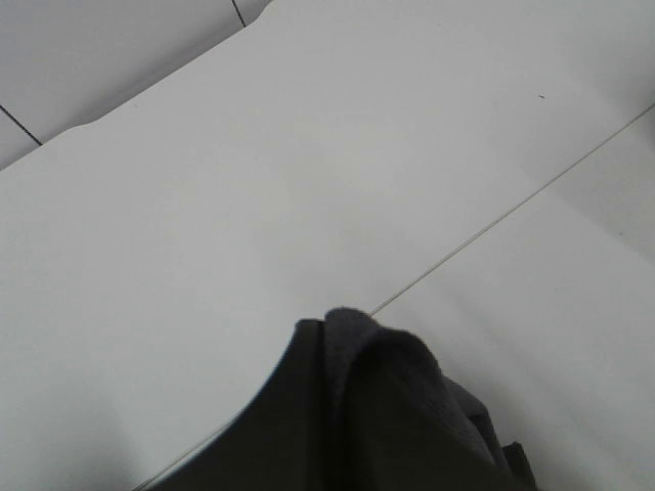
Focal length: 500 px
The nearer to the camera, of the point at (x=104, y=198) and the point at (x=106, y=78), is the point at (x=104, y=198).
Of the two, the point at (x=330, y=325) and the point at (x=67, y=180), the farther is the point at (x=67, y=180).
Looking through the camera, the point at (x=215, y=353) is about 53 cm away.
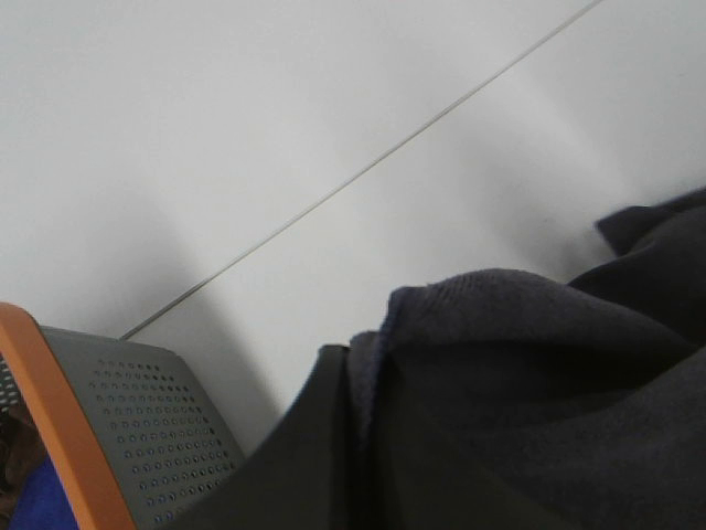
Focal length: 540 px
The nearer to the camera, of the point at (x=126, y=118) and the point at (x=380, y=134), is the point at (x=380, y=134).
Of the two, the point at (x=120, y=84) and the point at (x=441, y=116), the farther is the point at (x=120, y=84).
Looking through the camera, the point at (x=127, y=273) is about 53 cm away.
